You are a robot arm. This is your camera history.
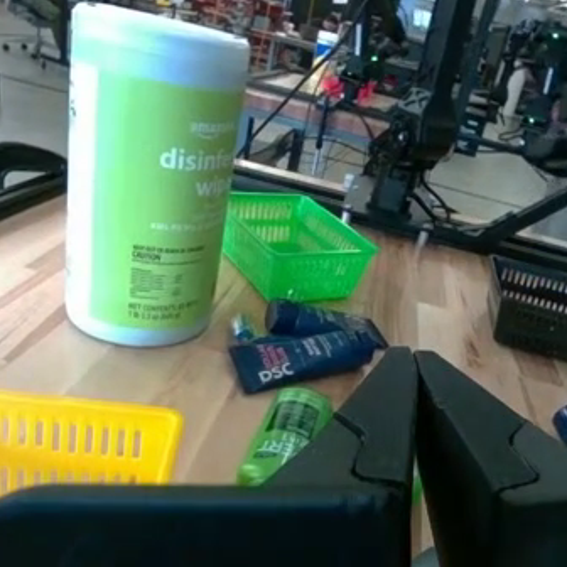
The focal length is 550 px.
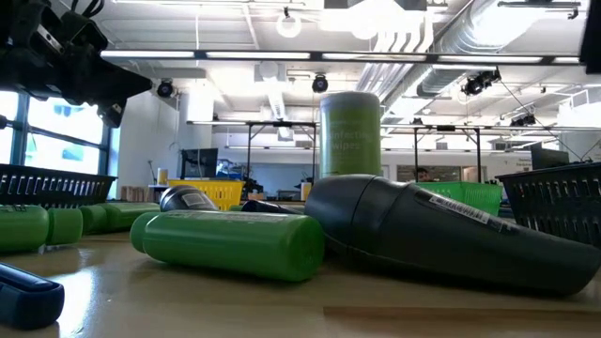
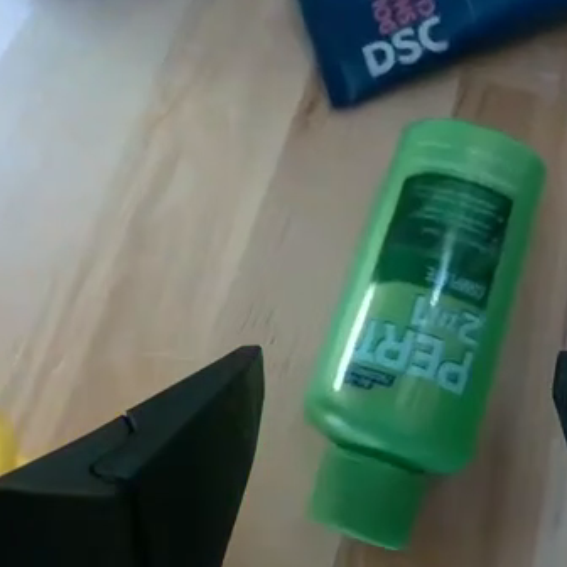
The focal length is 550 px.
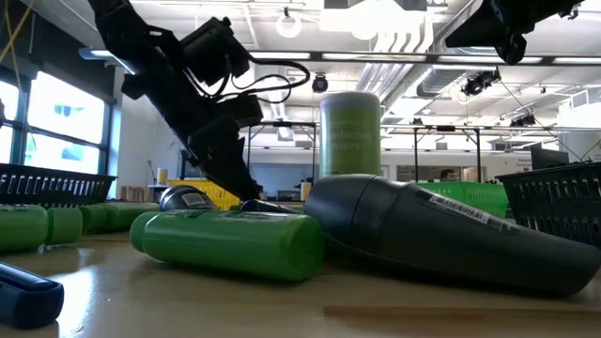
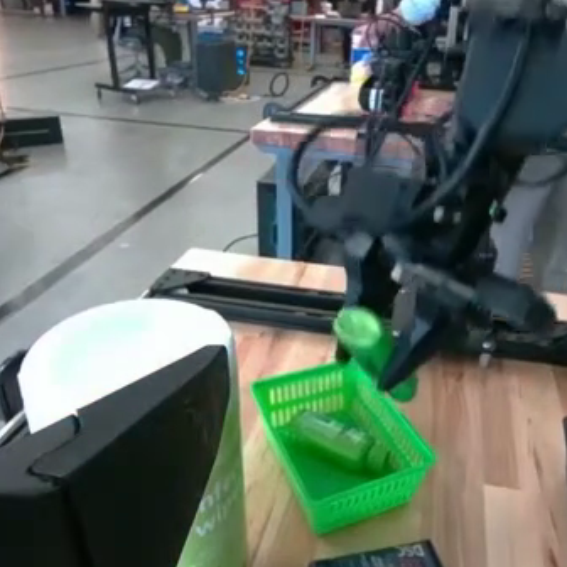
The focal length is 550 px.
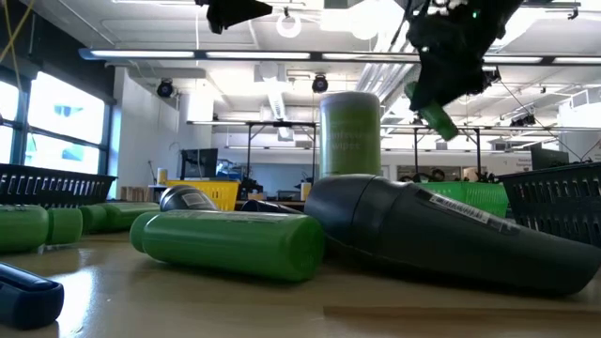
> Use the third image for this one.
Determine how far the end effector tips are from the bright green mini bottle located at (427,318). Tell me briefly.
Estimated at 0.6 inches.
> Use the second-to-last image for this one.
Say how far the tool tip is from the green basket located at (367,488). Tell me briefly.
13.8 inches in a straight line.
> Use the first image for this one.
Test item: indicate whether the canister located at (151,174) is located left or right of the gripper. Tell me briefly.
Should be left.
